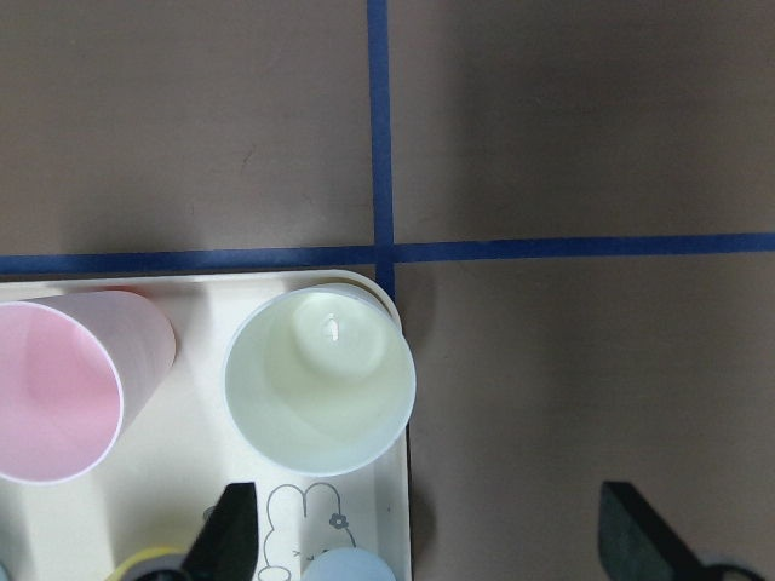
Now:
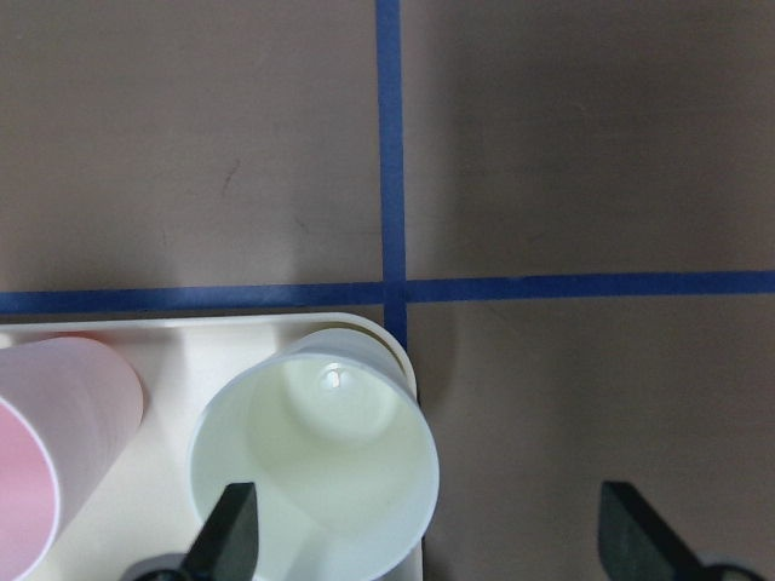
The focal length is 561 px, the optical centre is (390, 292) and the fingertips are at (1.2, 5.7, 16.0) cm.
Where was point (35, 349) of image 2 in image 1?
[91, 297]
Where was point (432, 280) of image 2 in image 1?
[416, 243]
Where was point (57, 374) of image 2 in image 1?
[114, 314]
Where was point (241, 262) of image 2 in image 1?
[256, 229]
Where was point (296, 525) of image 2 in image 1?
[303, 434]
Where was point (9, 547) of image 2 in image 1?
[74, 451]
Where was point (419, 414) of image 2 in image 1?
[404, 348]
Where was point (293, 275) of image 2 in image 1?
[300, 240]
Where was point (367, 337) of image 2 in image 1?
[361, 289]
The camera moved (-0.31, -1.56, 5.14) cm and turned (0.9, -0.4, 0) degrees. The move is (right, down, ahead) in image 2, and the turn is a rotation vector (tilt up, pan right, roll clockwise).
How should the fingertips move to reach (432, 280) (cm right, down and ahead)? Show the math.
Match in image 1: (416, 243)
Lens distortion: small
Corrected for the turn = (416, 243) rotated by (-0.9, 0.4, 0) degrees = (420, 252)
Parallax in y = 252 - 280 = -28 px
Pixels from centre = 252 - 292 = -40 px
Depth = (focal length * move down - pixels from centre * move ahead) / parallax = (561 * (-1.56) - (-40) * 5.14) / (-28) = (-875.16 - (-205.6)) / (-28) = -669.56 / (-28) = 23.9 cm
Right of the camera = (x - centre x) * depth / focal length = (432 - 390) * 23.9 / 561 = 1.8 cm
Down from the camera = (y - centre y) * depth / focal length = (280 - 292) * 23.9 / 561 = -0.5 cm
From the fingertips = (right, down, depth) - fingertips = (1.8, -0.5, 23.9) - (1.2, 5.7, 16.0) = (0.6, -6.2, 7.9) cm
Is that point where the fingertips would close? no
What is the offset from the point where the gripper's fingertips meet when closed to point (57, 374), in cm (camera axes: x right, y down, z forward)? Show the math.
Match in image 1: (114, 314)
Lens distortion: small
Corrected for the turn = (114, 314) rotated by (-0.9, 0.4, 0) degrees = (119, 323)
Parallax in x = 119 - 57 = 62 px
Pixels from centre = 119 - 390 = -271 px
Depth = (focal length * move right - pixels from centre * move ahead) / parallax = (561 * (-0.31) - (-271) * 5.14) / 62 = (-173.91 - (-1392.94)) / 62 = 1219.03 / 62 = 19.7 cm
Right of the camera = (x - centre x) * depth / focal length = (57 - 390) * 19.7 / 561 = -11.7 cm
Down from the camera = (y - centre y) * depth / focal length = (374 - 292) * 19.7 / 561 = 2.9 cm
From the fingertips = (right, down, depth) - fingertips = (-11.7, 2.9, 19.7) - (1.2, 5.7, 16.0) = (-12.9, -2.8, 3.7) cm
Is that point where the fingertips would close? no
